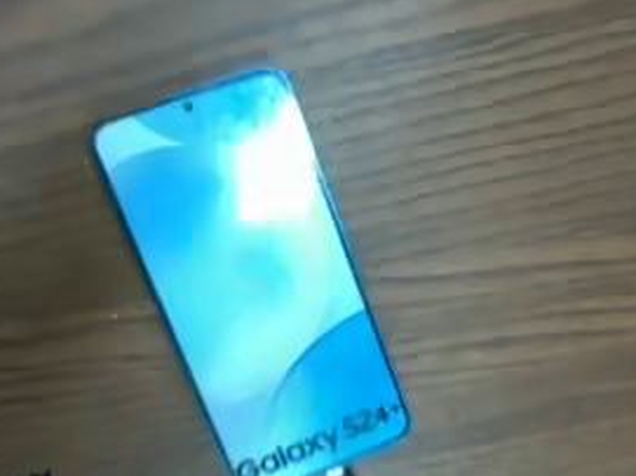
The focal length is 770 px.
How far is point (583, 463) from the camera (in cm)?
34.8
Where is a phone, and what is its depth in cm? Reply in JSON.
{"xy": [207, 160], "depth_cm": 28.1}
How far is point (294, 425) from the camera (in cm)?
30.2
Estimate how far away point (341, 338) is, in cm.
30.2
